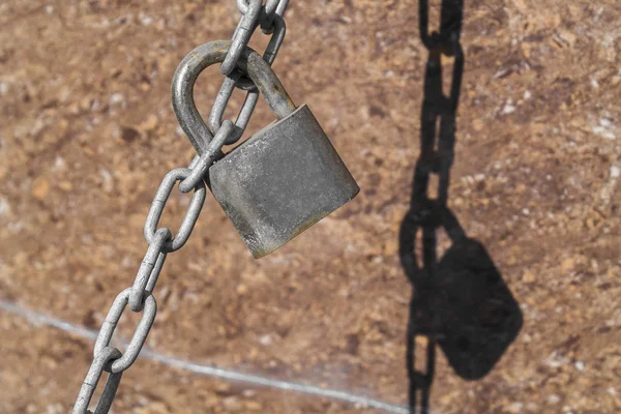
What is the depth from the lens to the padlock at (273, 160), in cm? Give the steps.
Edge pixels: (194, 48), (311, 226)
Real span parallel to the image plane: about 7.9 cm
Span in the image = sqrt((311 - 194)^2 + (226 - 48)^2) = 213 px
Focal length: about 1910 px
Depth = focal length * real span / span in the image = 1910 * 7.9 / 213 = 70.8 cm
